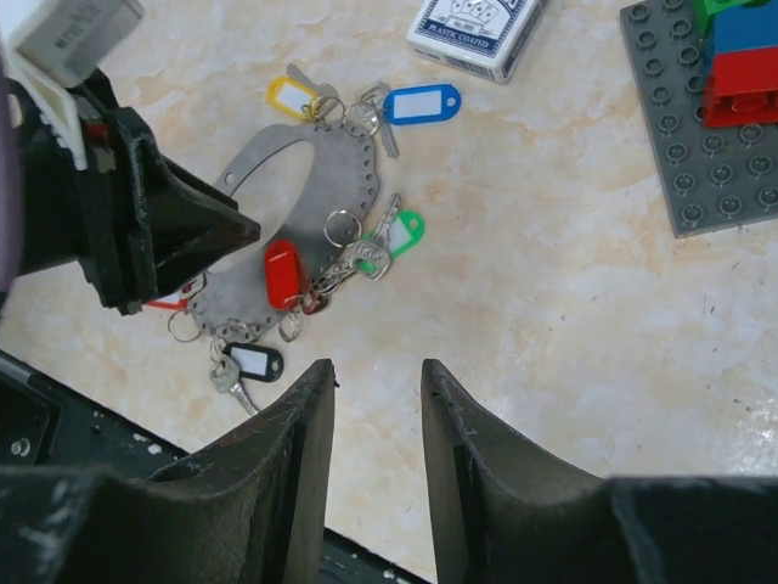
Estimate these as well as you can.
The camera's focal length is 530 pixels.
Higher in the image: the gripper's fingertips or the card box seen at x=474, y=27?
The card box seen at x=474, y=27.

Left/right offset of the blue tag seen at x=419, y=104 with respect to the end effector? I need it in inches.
Right 0.9 in.

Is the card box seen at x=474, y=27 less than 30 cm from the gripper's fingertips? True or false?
True.

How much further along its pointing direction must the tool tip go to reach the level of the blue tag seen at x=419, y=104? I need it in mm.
216 mm.

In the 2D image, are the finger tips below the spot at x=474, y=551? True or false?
False.

